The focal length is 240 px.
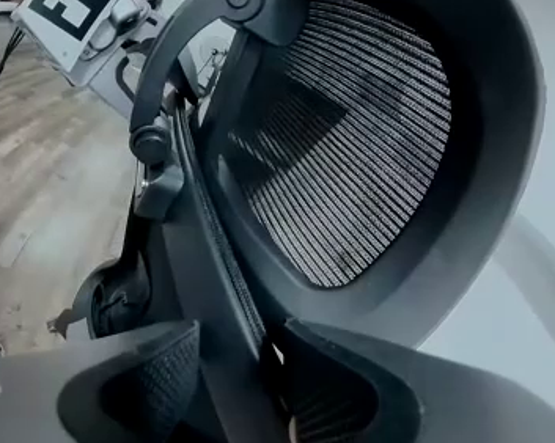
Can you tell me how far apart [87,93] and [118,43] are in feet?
8.448

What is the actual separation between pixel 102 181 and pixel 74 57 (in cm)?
156.5

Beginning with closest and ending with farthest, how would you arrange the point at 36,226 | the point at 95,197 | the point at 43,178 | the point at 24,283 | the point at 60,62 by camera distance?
the point at 60,62
the point at 24,283
the point at 36,226
the point at 43,178
the point at 95,197

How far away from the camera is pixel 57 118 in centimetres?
124.3

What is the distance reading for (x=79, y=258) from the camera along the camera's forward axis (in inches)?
36.08

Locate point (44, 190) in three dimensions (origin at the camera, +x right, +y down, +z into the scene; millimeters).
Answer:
(-1258, -157, 922)

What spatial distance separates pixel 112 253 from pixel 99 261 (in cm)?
9.1

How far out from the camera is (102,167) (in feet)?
4.543

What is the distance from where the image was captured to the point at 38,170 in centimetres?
93.8

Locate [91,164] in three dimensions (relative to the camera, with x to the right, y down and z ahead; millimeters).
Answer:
(-1278, -396, 1318)

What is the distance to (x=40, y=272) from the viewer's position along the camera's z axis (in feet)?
2.354

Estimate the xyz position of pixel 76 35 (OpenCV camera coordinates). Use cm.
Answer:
(-15.2, -14.7, 11.3)

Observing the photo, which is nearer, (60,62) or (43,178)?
(60,62)

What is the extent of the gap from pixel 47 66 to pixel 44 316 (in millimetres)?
2505

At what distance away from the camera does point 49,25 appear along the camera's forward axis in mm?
96

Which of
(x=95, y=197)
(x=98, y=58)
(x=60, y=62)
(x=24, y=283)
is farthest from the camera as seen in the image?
(x=95, y=197)

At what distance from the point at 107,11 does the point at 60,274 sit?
1.158 meters

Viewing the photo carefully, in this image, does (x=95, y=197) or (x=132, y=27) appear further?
(x=95, y=197)

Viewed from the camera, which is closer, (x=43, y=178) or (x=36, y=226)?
(x=36, y=226)

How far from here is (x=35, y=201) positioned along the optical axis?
0.845 metres

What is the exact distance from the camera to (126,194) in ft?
4.667

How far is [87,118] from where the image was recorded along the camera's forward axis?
1521mm

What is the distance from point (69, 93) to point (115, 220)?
1.524m
